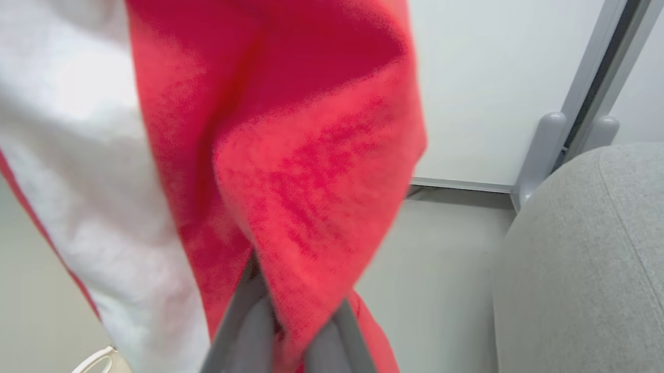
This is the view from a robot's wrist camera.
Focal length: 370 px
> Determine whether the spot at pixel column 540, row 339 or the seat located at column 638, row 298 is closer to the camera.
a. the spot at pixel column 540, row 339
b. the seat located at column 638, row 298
b
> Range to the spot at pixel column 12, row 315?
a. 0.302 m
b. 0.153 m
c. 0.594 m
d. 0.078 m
c
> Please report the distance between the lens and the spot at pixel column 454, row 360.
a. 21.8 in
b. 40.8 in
a
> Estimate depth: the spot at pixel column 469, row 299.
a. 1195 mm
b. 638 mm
b
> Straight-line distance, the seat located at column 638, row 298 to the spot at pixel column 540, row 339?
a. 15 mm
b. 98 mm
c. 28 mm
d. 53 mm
b
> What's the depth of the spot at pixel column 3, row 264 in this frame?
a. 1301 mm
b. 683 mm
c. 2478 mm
b
